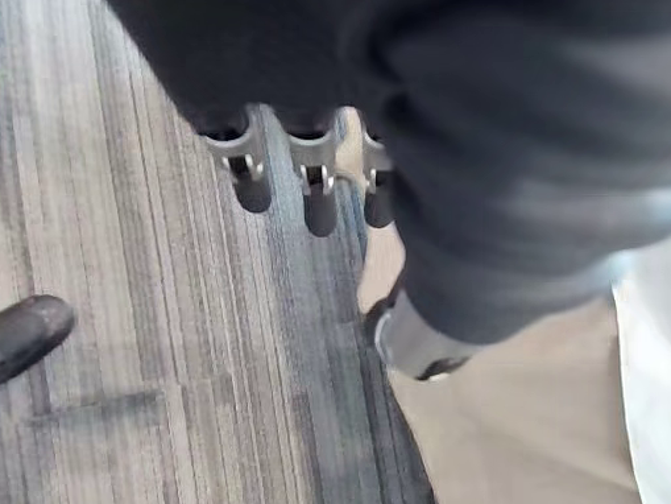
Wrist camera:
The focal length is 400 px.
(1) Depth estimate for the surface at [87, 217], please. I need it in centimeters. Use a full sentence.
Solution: Relative to the camera, the surface at [87, 217] sits at a depth of 54.1 centimeters.
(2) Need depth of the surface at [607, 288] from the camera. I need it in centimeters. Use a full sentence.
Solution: In camera coordinates, the surface at [607, 288] has a depth of 6.1 centimeters.
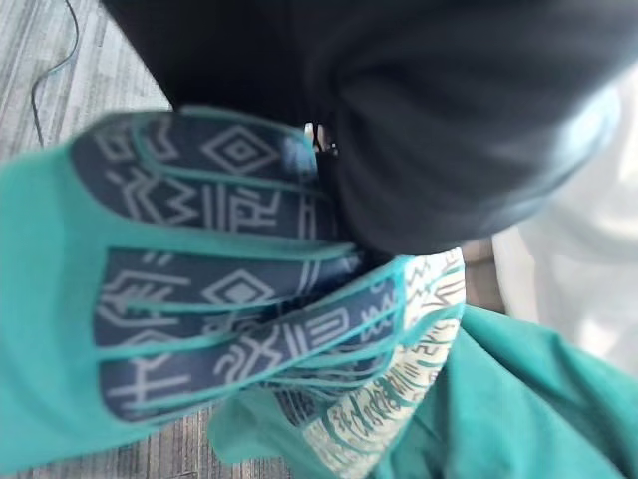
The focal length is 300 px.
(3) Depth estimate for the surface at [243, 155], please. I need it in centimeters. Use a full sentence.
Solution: Relative to the camera, the surface at [243, 155] sits at a depth of 6.7 centimeters.
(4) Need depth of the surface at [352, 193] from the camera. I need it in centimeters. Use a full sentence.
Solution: In camera coordinates, the surface at [352, 193] has a depth of 6.8 centimeters.
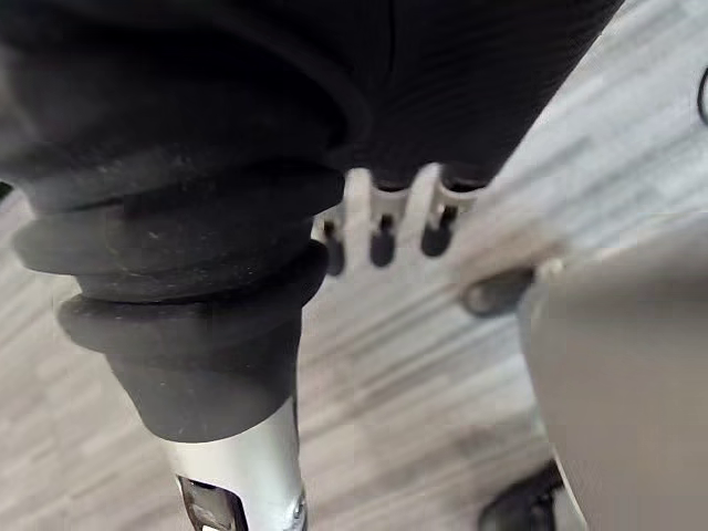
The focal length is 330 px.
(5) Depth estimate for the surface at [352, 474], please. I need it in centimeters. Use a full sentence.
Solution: Relative to the camera, the surface at [352, 474] sits at a depth of 54.0 centimeters.
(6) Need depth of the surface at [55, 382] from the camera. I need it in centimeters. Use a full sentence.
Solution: In camera coordinates, the surface at [55, 382] has a depth of 74.5 centimeters.
